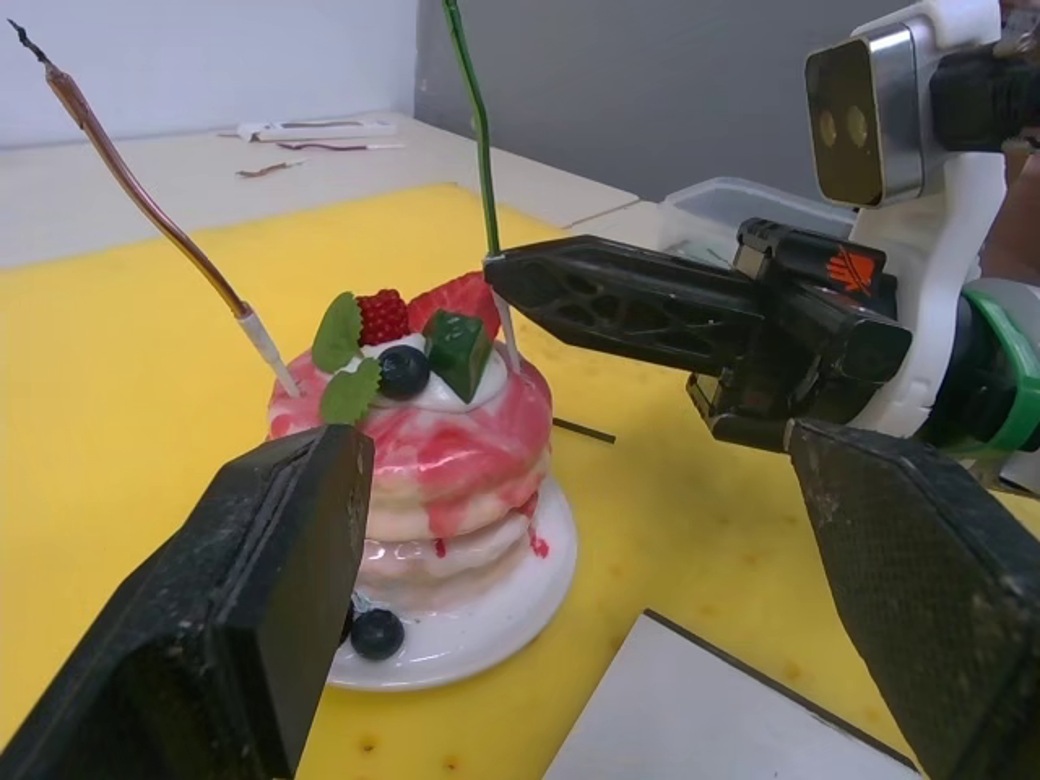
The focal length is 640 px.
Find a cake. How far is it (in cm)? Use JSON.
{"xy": [457, 415], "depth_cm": 16.6}
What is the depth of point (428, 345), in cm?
17.2
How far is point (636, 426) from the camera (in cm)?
28.7
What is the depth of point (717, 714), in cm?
17.8
